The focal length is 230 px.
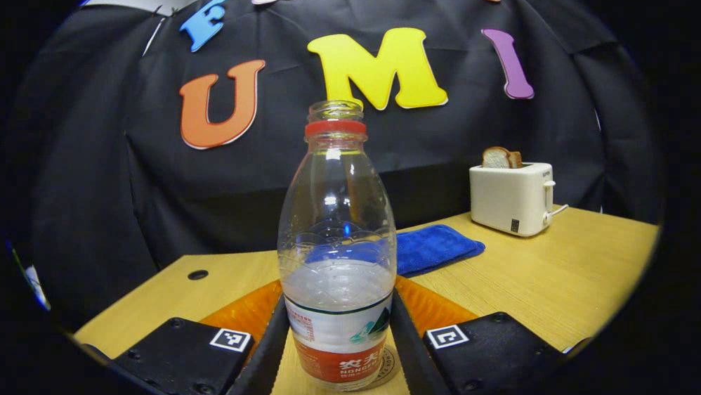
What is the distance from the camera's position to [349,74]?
0.49m

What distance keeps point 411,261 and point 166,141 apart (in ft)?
2.35

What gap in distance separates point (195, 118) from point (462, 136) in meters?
0.74

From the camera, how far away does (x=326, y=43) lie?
0.48 meters

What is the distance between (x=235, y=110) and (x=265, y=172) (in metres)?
0.22

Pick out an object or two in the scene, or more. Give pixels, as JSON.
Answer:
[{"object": "coaster", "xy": [387, 365]}, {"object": "water bottle", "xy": [338, 258]}]

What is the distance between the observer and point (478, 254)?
1.116ft

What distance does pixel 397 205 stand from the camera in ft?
1.82

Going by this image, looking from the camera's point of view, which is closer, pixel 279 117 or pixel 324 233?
pixel 324 233

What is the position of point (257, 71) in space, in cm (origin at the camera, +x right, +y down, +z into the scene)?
(-26.1, -40.3, 50.1)

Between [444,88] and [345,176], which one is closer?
[345,176]

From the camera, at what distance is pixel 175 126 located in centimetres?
48.4

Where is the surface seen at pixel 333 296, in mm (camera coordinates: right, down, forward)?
(-6, 48, 86)

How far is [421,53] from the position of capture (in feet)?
1.55

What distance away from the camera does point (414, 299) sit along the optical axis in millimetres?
104

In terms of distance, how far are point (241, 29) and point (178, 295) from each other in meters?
0.87

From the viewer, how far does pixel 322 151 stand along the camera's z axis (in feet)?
0.32

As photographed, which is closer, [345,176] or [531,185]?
[345,176]
